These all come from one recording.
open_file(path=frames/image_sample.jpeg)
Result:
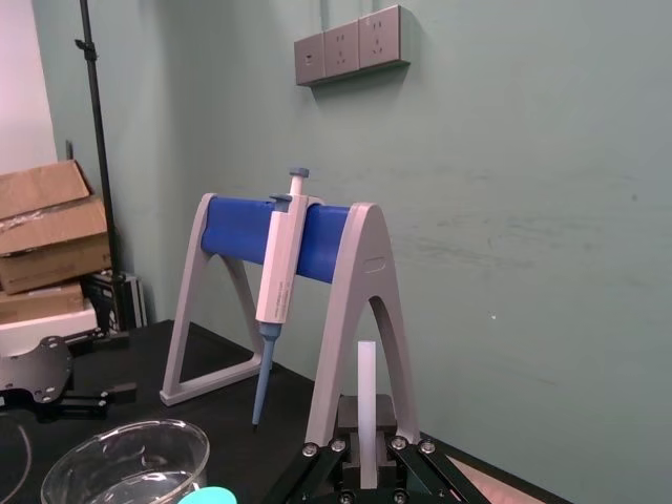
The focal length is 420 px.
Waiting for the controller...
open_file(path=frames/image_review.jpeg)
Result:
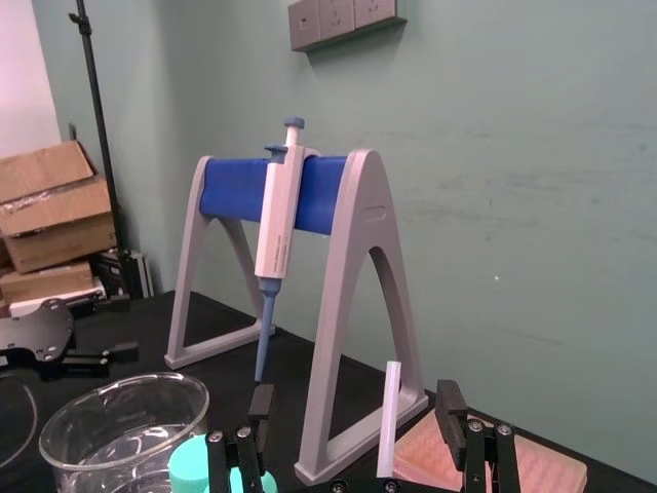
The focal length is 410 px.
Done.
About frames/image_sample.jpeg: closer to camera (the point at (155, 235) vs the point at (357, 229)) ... The point at (357, 229)
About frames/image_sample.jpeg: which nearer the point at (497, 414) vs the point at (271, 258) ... The point at (271, 258)
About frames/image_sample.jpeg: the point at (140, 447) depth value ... 30.0 cm
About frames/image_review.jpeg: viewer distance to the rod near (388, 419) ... 18.8 cm
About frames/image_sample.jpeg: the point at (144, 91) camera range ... 139.5 cm
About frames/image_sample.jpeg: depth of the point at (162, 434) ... 30.2 cm
